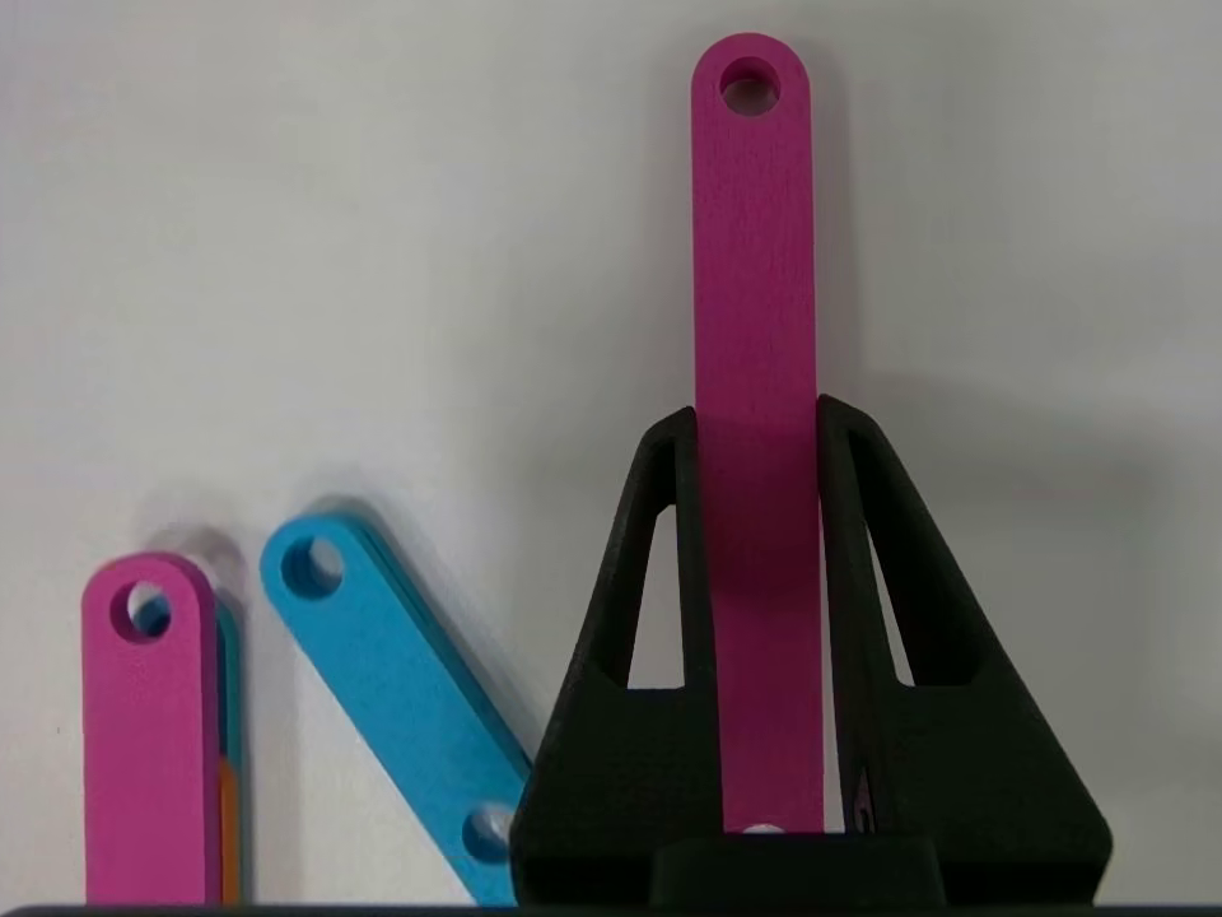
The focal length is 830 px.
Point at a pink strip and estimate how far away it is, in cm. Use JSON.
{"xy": [145, 676], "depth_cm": 12.8}
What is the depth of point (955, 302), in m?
0.130
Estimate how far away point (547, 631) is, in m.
0.135
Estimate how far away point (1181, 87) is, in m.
0.127
